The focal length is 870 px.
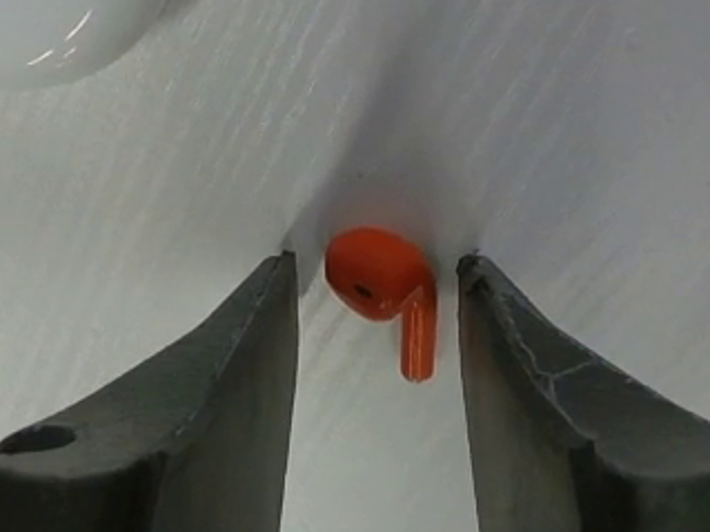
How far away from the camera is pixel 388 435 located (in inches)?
6.73

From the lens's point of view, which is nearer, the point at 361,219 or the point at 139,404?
the point at 139,404

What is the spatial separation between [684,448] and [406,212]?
80 millimetres

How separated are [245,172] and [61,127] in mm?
30

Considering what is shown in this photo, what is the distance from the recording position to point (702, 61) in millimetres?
129

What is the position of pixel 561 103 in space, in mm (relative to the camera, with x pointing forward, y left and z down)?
(134, -33, -26)

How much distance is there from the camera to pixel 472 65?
131 mm

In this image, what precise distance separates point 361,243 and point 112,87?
0.047 metres

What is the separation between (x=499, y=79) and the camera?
132 mm

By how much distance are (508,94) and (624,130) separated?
2.0 cm

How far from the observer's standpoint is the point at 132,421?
0.268ft

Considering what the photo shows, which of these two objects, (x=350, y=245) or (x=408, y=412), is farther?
(x=408, y=412)

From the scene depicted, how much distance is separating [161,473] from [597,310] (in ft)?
0.351

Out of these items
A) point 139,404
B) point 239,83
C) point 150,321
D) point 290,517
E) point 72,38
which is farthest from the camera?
point 290,517

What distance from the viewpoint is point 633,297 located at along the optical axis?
5.99 inches

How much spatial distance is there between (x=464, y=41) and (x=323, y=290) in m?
0.051

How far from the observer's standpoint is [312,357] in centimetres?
16.2

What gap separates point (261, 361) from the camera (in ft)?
0.324

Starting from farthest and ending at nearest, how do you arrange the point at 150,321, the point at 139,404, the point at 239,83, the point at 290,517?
the point at 290,517
the point at 150,321
the point at 239,83
the point at 139,404

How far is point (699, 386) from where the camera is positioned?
162 millimetres

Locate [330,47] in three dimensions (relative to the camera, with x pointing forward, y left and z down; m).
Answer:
(0.131, 0.004, -0.033)

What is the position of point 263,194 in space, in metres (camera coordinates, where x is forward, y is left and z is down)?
(0.144, 0.015, -0.012)
